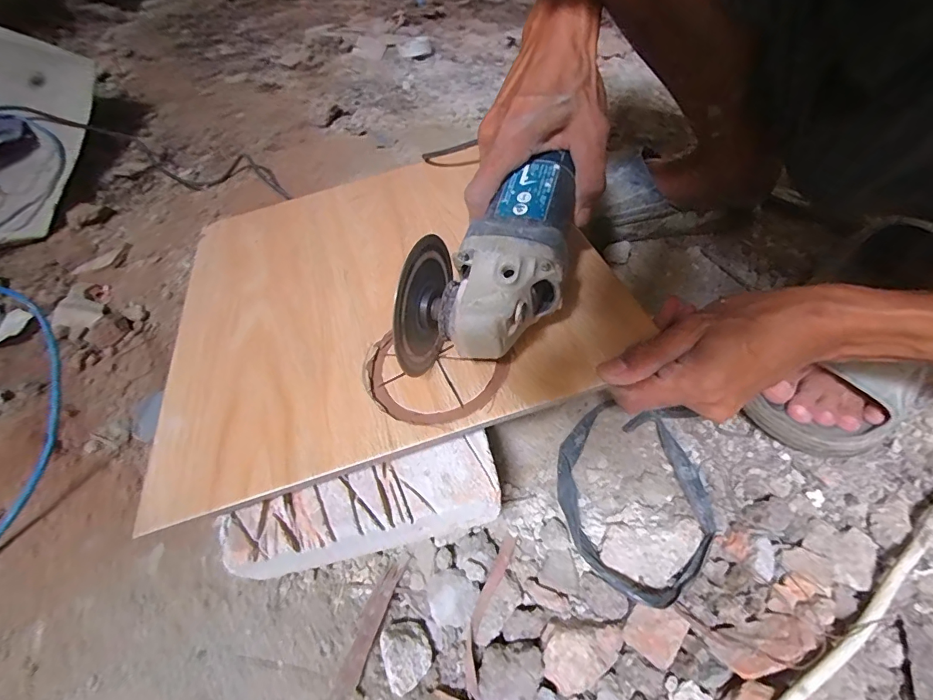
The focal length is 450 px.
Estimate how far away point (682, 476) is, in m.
0.36
